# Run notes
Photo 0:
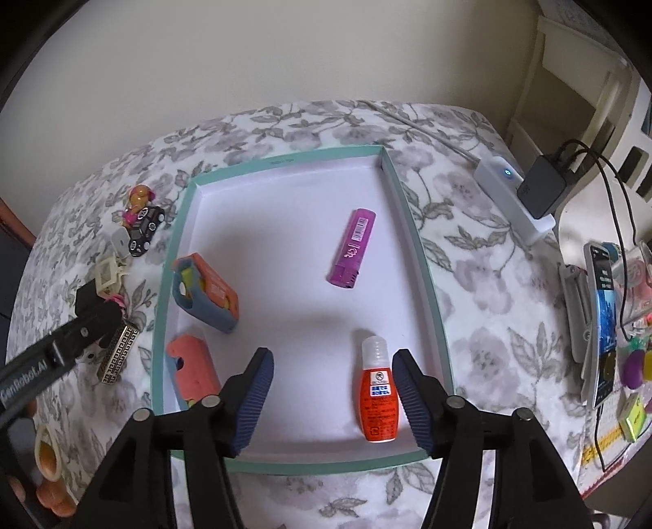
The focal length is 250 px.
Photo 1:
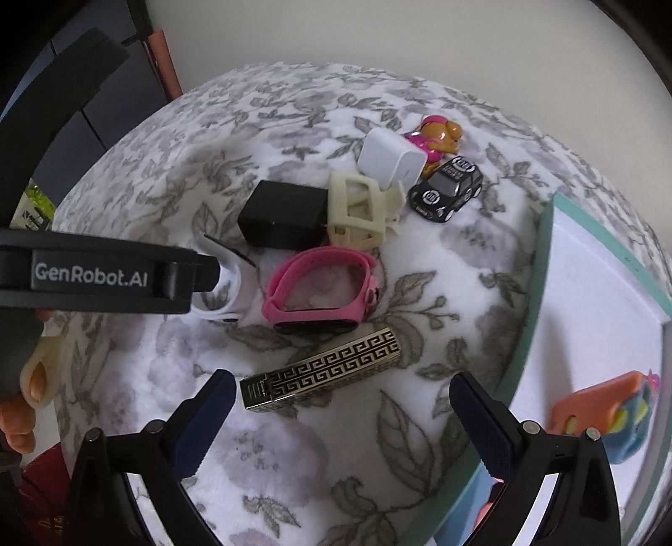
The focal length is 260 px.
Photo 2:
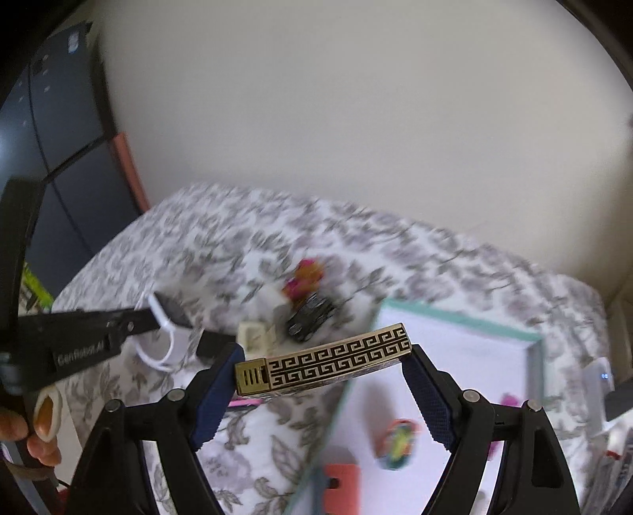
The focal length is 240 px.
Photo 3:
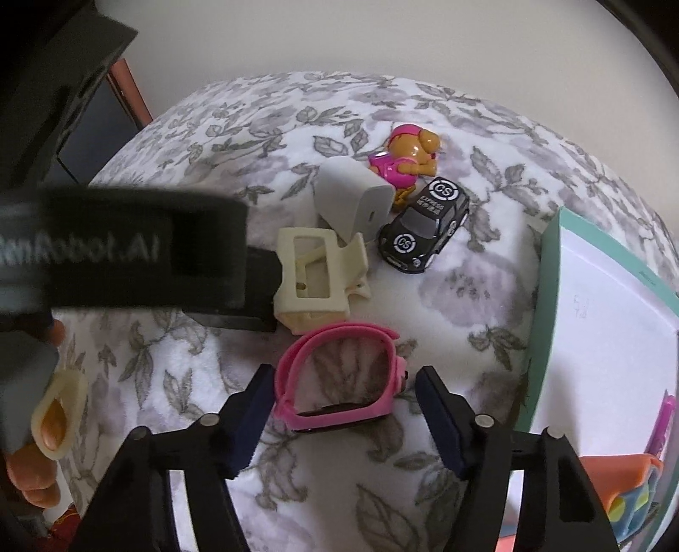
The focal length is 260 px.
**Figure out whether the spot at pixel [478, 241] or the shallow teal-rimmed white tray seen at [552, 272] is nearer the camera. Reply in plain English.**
Of the shallow teal-rimmed white tray seen at [552, 272] and the spot at pixel [478, 241], nearest the camera position is the shallow teal-rimmed white tray seen at [552, 272].

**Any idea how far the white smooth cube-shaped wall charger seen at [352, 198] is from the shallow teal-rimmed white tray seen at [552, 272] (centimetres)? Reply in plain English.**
Straight-line distance, the white smooth cube-shaped wall charger seen at [352, 198] to the shallow teal-rimmed white tray seen at [552, 272]: 12.0 cm.

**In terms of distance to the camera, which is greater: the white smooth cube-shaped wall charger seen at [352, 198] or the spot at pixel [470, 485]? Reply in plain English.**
As for the white smooth cube-shaped wall charger seen at [352, 198] and the spot at pixel [470, 485], the farther away is the white smooth cube-shaped wall charger seen at [352, 198].

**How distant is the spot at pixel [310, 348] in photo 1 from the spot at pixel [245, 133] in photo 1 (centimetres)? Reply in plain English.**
The actual distance between the spot at pixel [245, 133] in photo 1 and the spot at pixel [310, 348] in photo 1 is close to 27.3 cm.

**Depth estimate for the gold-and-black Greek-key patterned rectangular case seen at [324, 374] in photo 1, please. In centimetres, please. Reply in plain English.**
Along the camera's viewing axis, the gold-and-black Greek-key patterned rectangular case seen at [324, 374] in photo 1 is 11.4 cm out.

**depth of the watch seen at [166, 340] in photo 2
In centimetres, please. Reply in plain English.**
The distance between the camera and the watch seen at [166, 340] in photo 2 comes out to 14.3 cm.

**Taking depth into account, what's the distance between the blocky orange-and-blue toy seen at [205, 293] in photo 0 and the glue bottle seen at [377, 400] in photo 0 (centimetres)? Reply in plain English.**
The vector from the blocky orange-and-blue toy seen at [205, 293] in photo 0 to the glue bottle seen at [377, 400] in photo 0 has a length of 13.6 cm.

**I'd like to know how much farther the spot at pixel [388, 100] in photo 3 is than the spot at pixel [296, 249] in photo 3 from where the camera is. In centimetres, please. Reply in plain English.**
Relative to the spot at pixel [296, 249] in photo 3, the spot at pixel [388, 100] in photo 3 is further back by 11.2 cm.

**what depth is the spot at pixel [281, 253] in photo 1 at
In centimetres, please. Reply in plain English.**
The spot at pixel [281, 253] in photo 1 has a depth from the camera of 16.9 cm.

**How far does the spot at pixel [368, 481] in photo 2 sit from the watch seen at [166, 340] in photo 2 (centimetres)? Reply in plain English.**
The vector from the watch seen at [166, 340] in photo 2 to the spot at pixel [368, 481] in photo 2 has a length of 21.5 cm.

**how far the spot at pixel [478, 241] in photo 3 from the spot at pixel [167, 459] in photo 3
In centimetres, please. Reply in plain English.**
The spot at pixel [167, 459] in photo 3 lies at a distance from the spot at pixel [478, 241] in photo 3 of about 19.3 cm.

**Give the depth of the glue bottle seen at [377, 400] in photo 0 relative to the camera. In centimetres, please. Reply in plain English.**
The distance between the lens and the glue bottle seen at [377, 400] in photo 0 is 15.2 cm.

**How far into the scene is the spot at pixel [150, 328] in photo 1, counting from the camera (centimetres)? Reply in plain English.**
The range from the camera to the spot at pixel [150, 328] in photo 1 is 15.2 cm.

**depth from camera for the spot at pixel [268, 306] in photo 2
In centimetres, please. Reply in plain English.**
The spot at pixel [268, 306] in photo 2 has a depth from the camera of 28.9 cm.

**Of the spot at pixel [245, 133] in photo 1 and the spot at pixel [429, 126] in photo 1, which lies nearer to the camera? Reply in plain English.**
Between the spot at pixel [245, 133] in photo 1 and the spot at pixel [429, 126] in photo 1, the lens is nearest to the spot at pixel [429, 126] in photo 1.

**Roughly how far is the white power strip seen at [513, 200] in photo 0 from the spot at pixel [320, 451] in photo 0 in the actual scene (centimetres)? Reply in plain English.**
Measured point to point, the white power strip seen at [513, 200] in photo 0 and the spot at pixel [320, 451] in photo 0 are 30.8 cm apart.

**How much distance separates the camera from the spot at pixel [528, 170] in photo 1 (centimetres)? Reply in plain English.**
The distance from the camera to the spot at pixel [528, 170] in photo 1 is 19.4 cm.

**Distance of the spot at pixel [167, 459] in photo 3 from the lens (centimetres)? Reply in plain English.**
From where the picture was taken, the spot at pixel [167, 459] in photo 3 is about 5.6 cm away.

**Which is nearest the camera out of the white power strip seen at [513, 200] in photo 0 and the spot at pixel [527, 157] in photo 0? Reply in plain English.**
Of the two, the white power strip seen at [513, 200] in photo 0 and the spot at pixel [527, 157] in photo 0, the one nearest the camera is the white power strip seen at [513, 200] in photo 0.

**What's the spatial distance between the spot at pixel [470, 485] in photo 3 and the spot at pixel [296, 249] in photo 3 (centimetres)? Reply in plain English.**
The vector from the spot at pixel [470, 485] in photo 3 to the spot at pixel [296, 249] in photo 3 has a length of 12.8 cm.

